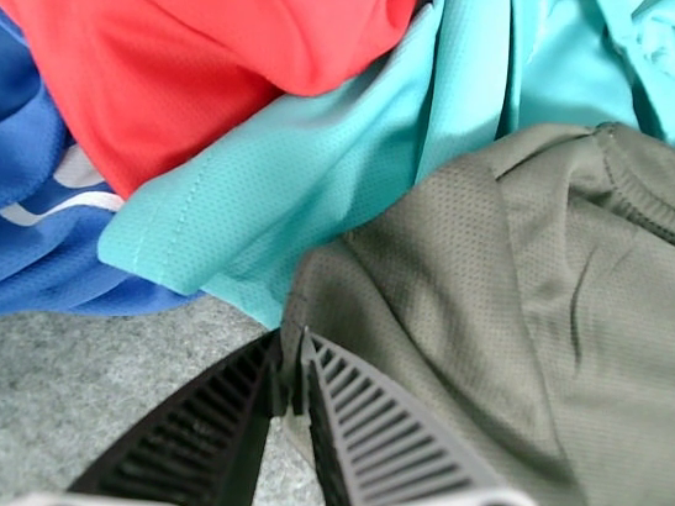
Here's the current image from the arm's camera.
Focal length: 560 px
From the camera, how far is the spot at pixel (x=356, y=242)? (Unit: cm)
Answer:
15.2
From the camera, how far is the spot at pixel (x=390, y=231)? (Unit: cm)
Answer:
14.6
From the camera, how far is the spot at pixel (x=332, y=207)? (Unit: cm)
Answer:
15.0
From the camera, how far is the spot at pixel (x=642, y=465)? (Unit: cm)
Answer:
17.1
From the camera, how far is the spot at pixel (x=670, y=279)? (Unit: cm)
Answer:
17.6
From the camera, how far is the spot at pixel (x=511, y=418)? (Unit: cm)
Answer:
14.7
